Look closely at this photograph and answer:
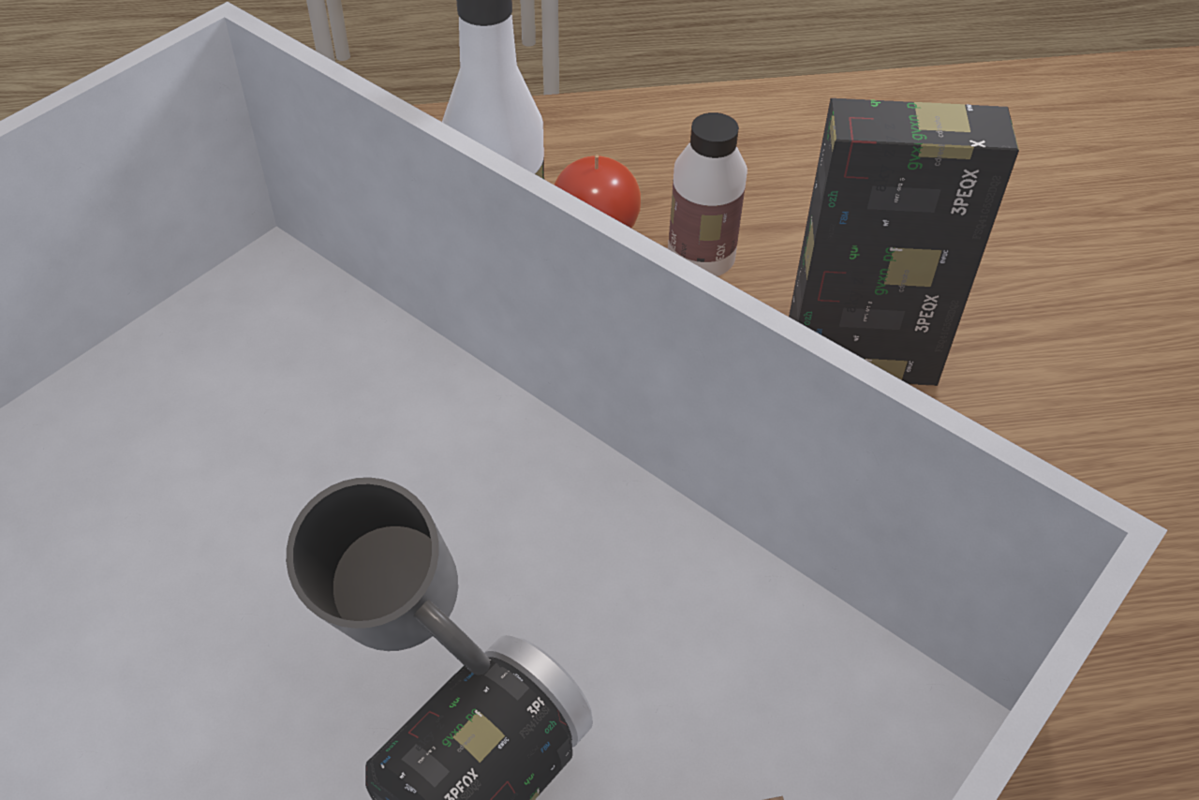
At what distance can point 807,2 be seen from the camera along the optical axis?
263.3 centimetres

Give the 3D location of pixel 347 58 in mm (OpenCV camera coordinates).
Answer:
(-511, -693, 2472)

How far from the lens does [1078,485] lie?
516mm

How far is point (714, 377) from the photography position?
62.5cm

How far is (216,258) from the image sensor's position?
32.70 inches

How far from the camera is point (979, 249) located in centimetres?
68.7

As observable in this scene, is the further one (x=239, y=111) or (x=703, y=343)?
(x=239, y=111)

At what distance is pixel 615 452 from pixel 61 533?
1.055 ft

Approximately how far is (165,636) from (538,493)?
0.218 meters

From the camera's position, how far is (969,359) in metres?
0.793

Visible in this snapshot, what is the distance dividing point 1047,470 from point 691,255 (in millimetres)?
353

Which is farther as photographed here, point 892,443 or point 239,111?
point 239,111

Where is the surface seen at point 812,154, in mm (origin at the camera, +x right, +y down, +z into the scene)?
(162, -187, 927)

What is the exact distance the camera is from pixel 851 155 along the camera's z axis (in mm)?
642

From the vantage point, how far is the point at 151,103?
2.373 feet

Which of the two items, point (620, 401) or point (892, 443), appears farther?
point (620, 401)

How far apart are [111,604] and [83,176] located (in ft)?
0.819

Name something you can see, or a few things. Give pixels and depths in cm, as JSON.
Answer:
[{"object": "jar", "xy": [486, 733], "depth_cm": 54.6}, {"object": "mug", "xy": [377, 569], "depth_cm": 61.1}]
